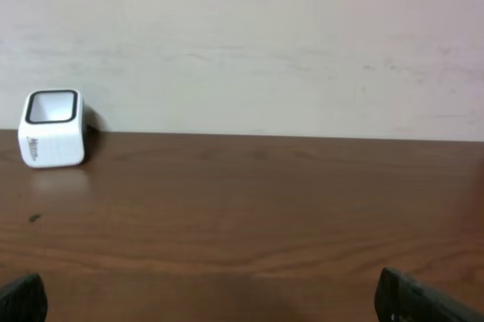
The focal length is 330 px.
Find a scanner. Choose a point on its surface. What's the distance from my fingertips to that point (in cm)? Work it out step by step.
Where the fingertips would meet: at (204, 300), depth ≈ 9.5 cm
Scanner: at (54, 128), depth ≈ 46.8 cm
Ahead = object depth - fingertip depth = 46.8 - 9.5 = 37.3 cm
Right of the fingertips ≈ -21.6 cm
Down from the fingertips ≈ -10.9 cm
Distance = sqrt(ahead^2 + right^2 + down^2) = sqrt(37.3^2 + (-21.6)^2 + (-10.9)^2) = 44.5 cm
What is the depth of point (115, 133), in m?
0.60
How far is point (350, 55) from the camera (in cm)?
53.9
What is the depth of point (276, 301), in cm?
29.1
